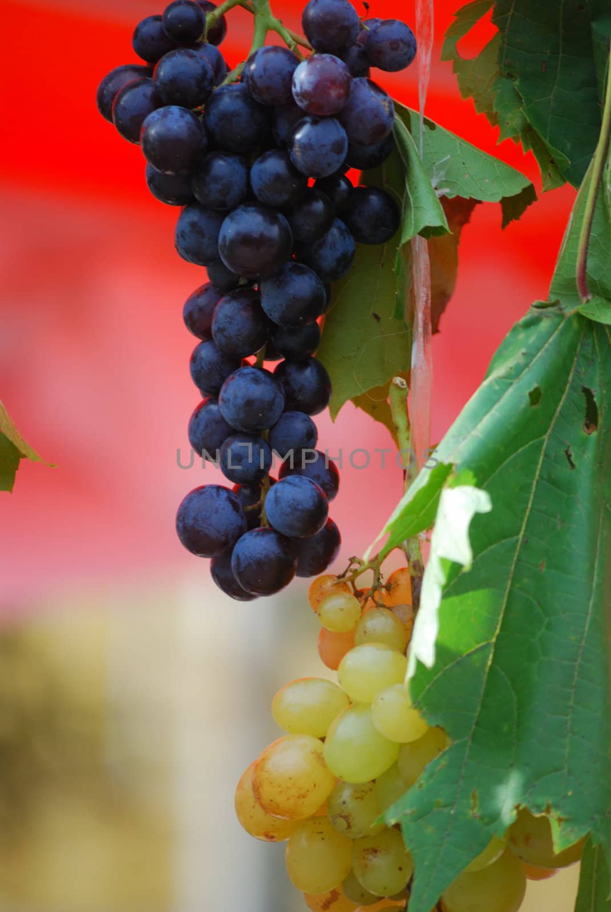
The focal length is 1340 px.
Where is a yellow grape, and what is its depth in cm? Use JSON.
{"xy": [292, 777], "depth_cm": 33.5}
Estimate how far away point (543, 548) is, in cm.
30.9
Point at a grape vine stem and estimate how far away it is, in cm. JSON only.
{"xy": [593, 196], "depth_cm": 32.3}
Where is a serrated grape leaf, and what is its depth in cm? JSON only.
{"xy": [367, 312], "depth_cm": 38.3}
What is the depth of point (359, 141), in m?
0.335
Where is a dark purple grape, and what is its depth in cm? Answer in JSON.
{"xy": [255, 241], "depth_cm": 32.8}
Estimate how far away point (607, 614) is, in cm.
31.3
